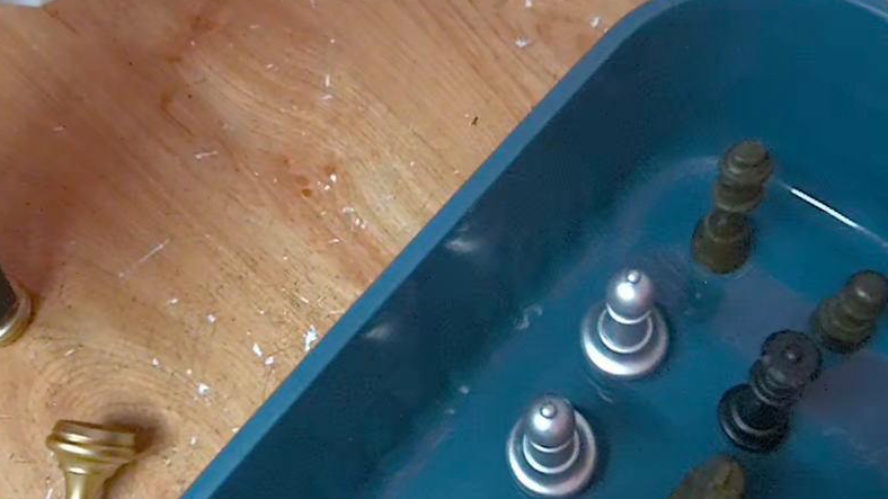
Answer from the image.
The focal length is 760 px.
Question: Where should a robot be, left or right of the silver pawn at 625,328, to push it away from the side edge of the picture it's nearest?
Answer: right

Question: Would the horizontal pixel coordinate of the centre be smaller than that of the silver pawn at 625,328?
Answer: yes

